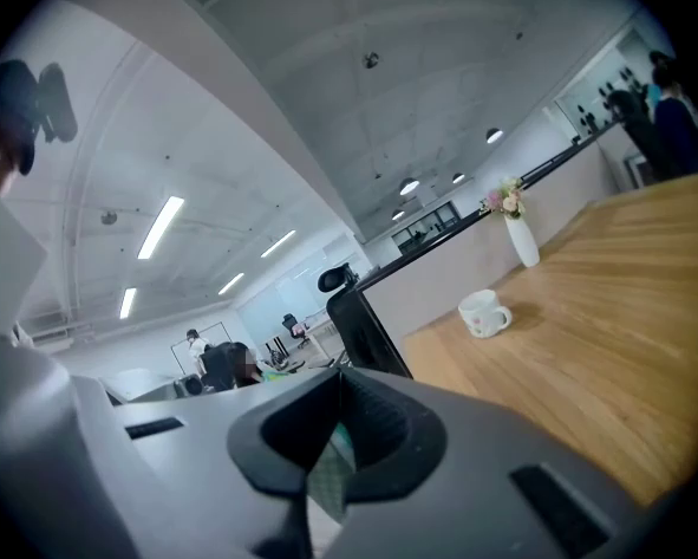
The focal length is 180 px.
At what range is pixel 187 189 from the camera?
2.076 metres

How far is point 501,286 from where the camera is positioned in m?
0.515

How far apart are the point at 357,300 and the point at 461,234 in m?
0.506

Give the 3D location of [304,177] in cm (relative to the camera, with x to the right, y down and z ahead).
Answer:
(-43.9, -101.1, 159.6)

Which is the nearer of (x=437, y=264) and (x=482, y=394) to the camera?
(x=482, y=394)

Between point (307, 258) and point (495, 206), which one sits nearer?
point (495, 206)

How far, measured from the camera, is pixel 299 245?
17.115ft

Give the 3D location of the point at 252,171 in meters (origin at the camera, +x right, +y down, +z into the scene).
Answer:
(-1.759, -1.977, 2.716)

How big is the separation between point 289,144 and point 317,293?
4.266 m

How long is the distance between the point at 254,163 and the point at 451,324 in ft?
11.835

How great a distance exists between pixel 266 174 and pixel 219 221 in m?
1.476

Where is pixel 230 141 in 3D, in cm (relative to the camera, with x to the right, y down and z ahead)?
(-171.8, -204.2, 191.6)

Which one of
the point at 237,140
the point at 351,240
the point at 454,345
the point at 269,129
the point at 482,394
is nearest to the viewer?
the point at 482,394

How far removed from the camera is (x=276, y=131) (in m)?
0.942

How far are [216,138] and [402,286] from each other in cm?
304.3

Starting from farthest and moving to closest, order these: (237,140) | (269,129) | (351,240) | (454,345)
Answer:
(351,240), (237,140), (269,129), (454,345)

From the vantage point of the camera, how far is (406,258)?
25.10 inches

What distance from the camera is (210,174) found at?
218.3 centimetres

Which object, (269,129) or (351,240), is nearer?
(269,129)

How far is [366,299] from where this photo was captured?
0.658 metres

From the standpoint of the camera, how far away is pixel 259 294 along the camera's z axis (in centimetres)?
522.4

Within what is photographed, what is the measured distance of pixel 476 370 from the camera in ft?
0.991

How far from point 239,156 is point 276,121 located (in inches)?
84.68
